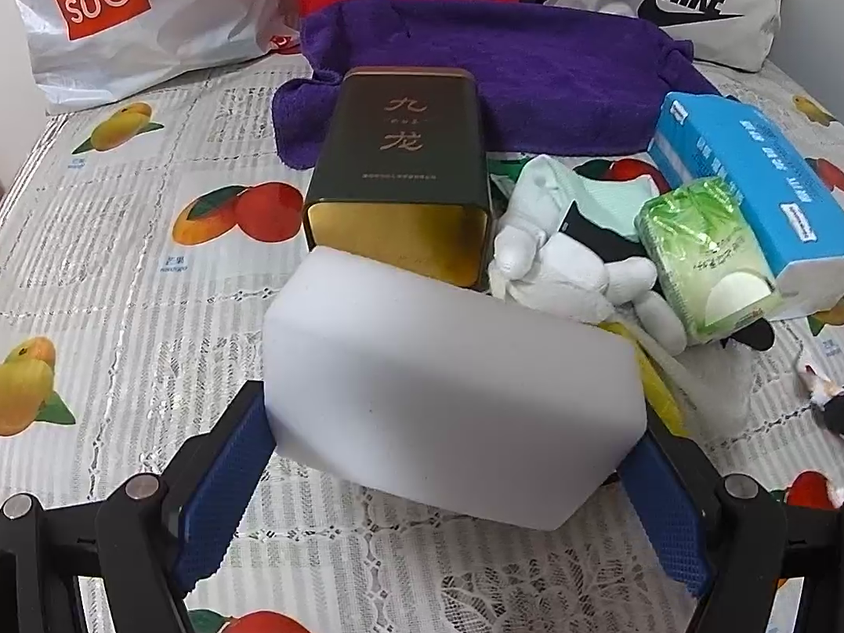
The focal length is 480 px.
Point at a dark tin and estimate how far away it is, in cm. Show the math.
Position in the image: (401, 155)
Opposite edges: (316, 164), (487, 181)
Apparent span = √((487 - 316)² + (181 - 164)²) = 172 px
Real span ≈ 7.6 cm
Depth = focal length × real span / apparent span = 480 × 7.6 / 172 = 21.2 cm
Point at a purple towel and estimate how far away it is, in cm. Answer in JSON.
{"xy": [511, 61], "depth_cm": 40.7}
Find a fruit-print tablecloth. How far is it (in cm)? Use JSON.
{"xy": [95, 265], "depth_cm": 23.7}
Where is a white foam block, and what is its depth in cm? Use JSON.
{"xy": [448, 382], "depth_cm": 8.9}
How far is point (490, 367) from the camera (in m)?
0.091
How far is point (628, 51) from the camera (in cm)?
43.8
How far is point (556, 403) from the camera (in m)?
0.089
